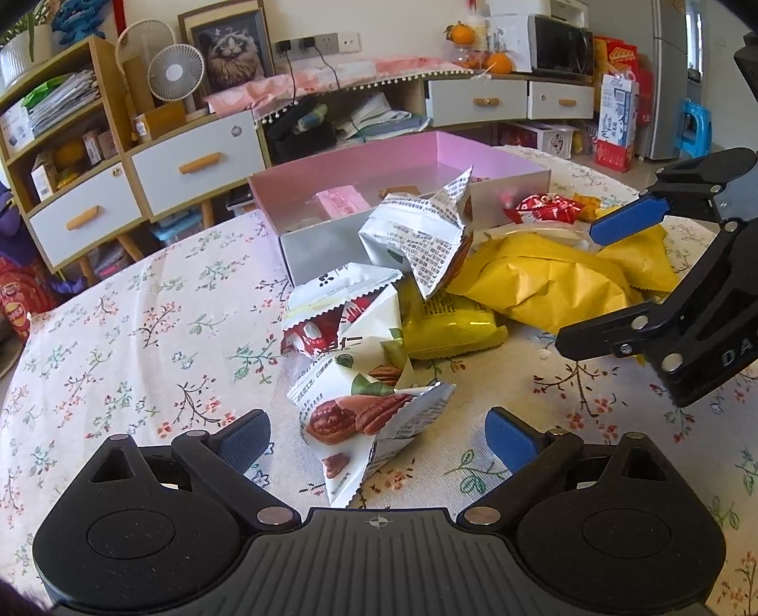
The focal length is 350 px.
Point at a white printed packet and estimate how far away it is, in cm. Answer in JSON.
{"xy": [356, 420], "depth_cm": 12.6}
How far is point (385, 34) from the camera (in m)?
1.021
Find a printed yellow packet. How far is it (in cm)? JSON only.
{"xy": [548, 285], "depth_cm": 17.0}
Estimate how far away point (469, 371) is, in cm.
18.3
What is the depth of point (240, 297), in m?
0.264
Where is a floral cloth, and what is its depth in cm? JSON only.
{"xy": [169, 347], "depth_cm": 23.3}
